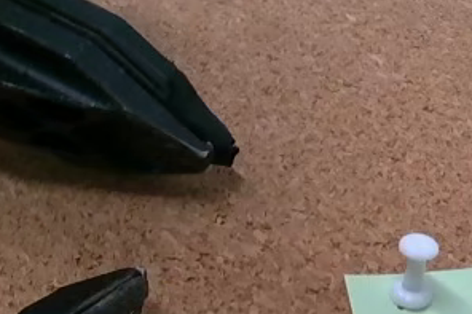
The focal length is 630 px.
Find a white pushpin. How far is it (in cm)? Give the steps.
Position in the image: (412, 292)
Edge pixels: (409, 310), (421, 234)
Span in the image = √((421 - 409)² + (310 - 234)²) = 77 px
Actual span ≈ 1.4 cm
Depth = focal length × actual span / span in the image = 630 × 1.4 / 77 = 11.5 cm
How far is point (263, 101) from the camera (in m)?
0.16
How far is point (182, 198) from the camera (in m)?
0.13
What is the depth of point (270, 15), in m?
0.19
